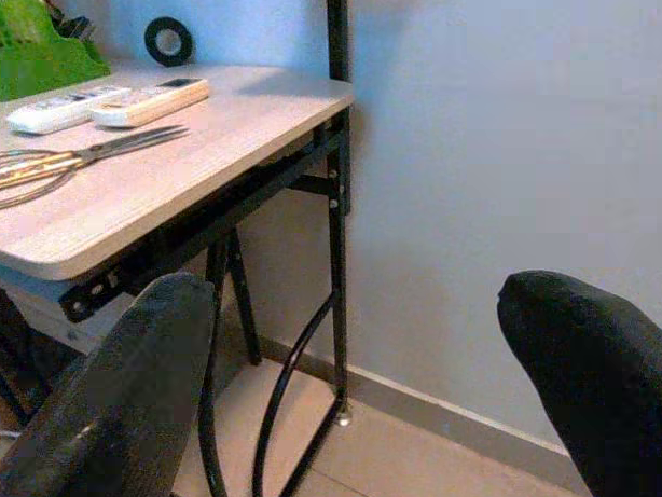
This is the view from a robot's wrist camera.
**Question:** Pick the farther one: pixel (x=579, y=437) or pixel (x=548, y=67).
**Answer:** pixel (x=548, y=67)

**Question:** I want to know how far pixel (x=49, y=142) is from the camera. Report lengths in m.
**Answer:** 0.410

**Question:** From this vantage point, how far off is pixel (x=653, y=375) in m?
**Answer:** 0.062

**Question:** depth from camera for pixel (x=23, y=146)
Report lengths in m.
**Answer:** 0.408

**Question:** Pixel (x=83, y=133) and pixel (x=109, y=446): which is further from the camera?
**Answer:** pixel (x=83, y=133)

